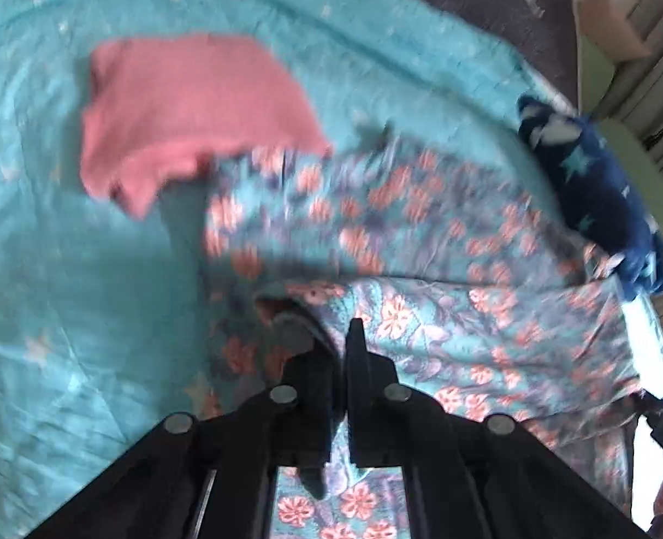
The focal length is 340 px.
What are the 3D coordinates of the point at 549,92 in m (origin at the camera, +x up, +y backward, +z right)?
(0.494, -0.715, 0.624)

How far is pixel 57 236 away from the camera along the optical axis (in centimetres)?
16.6

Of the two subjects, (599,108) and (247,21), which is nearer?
(247,21)

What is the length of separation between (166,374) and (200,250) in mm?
74

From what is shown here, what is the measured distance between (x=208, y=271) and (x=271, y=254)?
38mm

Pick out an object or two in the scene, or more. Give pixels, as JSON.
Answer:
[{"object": "floral garment", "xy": [462, 282]}]

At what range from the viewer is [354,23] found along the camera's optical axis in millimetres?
489

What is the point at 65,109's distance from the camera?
21.6 cm

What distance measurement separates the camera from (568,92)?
0.769 m

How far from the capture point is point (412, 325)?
0.580 ft

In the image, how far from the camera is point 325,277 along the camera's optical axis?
202 millimetres

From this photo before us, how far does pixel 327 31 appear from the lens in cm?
48.5

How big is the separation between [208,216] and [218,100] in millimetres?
101

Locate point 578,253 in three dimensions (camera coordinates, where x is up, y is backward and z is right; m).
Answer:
(0.012, -0.300, 0.272)

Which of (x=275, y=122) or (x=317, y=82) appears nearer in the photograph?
(x=275, y=122)

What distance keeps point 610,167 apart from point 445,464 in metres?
0.488

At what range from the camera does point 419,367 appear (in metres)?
0.171

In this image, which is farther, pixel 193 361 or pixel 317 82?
pixel 317 82
